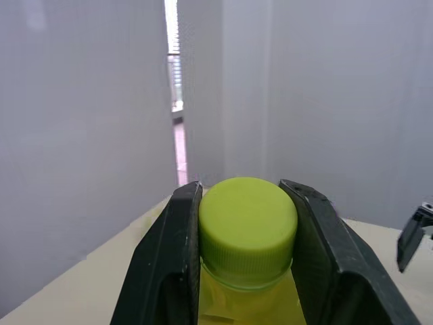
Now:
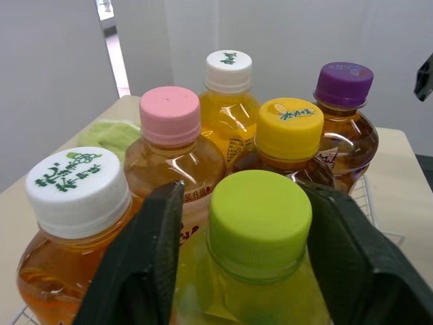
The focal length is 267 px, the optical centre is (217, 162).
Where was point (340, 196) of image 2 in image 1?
on the gripper
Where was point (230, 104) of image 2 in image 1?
hidden
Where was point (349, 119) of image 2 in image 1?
hidden
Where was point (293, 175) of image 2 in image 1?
hidden
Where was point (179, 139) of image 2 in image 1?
hidden
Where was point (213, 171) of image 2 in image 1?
hidden
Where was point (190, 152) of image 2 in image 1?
hidden
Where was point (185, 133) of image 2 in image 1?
hidden
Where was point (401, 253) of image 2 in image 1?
on the gripper
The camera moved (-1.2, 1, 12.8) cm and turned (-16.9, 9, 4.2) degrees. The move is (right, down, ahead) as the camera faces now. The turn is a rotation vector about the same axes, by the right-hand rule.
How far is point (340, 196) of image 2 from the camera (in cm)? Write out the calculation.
Match in image 1: it moves with the camera, so can't triangulate
Depth ~ 8.1 cm
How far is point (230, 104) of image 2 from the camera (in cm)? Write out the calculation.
Match in image 1: hidden, so can't triangulate
Depth ~ 18.8 cm
